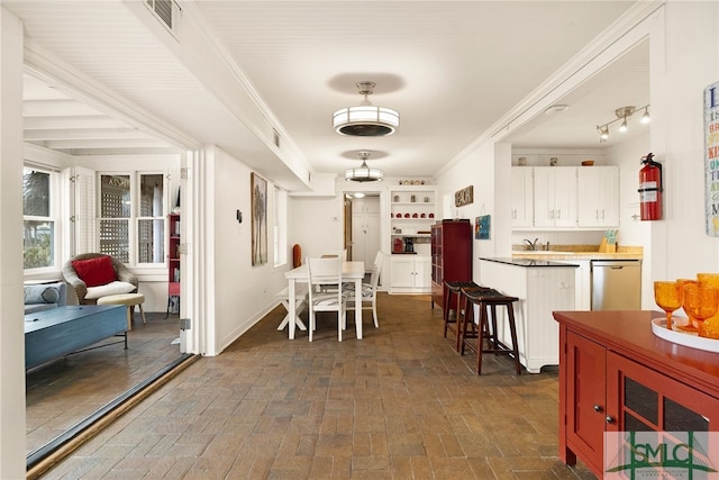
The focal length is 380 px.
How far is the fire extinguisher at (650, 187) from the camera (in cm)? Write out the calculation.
Opposite edges: (650, 153), (650, 221)
Actual size ≈ 39.0 cm
Apparent size = 221 - 153 = 68 px
Depth = focal length × actual size / apparent size = 380 × 39.0 / 68 = 217.9 cm
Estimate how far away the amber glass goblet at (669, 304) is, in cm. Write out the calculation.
Opposite edges: (667, 280), (670, 329)
Actual size ≈ 19.3 cm
Apparent size = √((670 - 667)² + (329 - 280)²) = 49 px
Depth = focal length × actual size / apparent size = 380 × 19.3 / 49 = 149.7 cm
